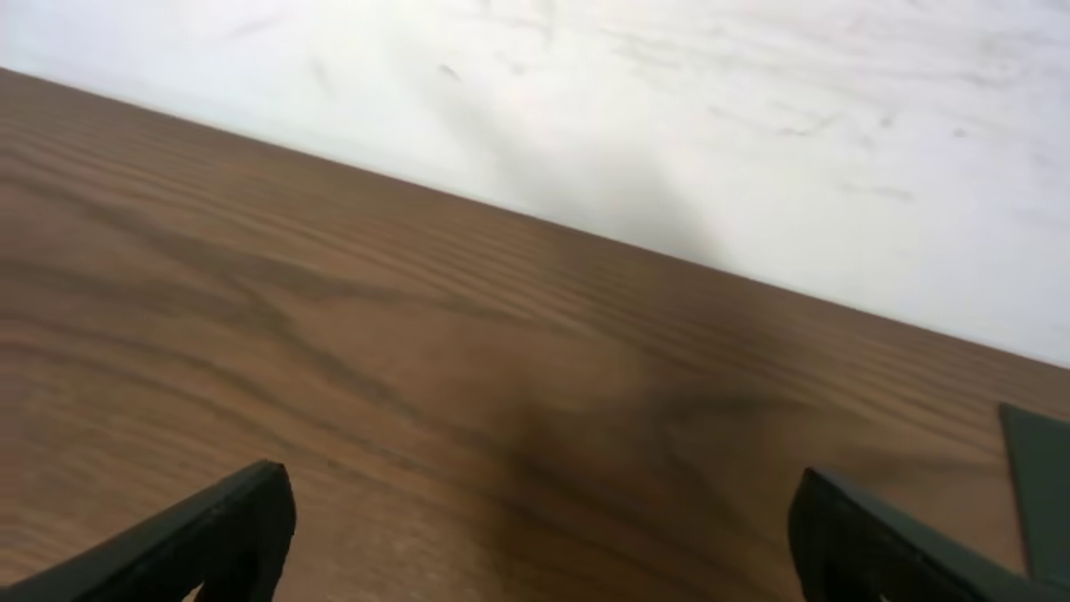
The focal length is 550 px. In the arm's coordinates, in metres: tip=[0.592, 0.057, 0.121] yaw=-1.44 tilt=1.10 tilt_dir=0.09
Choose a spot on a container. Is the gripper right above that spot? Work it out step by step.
Container: at (1044, 485)
Going straight down, the gripper lands: below the picture
Error right in the picture ≈ 0.233 m
Error up in the picture ≈ 0.049 m
Picture right, in the arm's axes = (cos(yaw), sin(yaw)) = (cos(-1.44), sin(-1.44)) = (0.130, -0.991)
Picture up, in the arm's axes = (-sin(yaw), cos(yaw)) = (0.991, 0.130)
Move = error right × picture right + error up × picture up = 0.233 × (0.130, -0.991) + 0.049 × (0.991, 0.130) = (0.079, -0.225) m
Target = tip + move = (0.592, 0.057) + (0.079, -0.225) = (0.671, -0.168) m
Length of the move = √(0.079² + (-0.225)²) = 0.238 m
Lined up (within 0.02 m)? 0.238 ≥ 0.02, so no
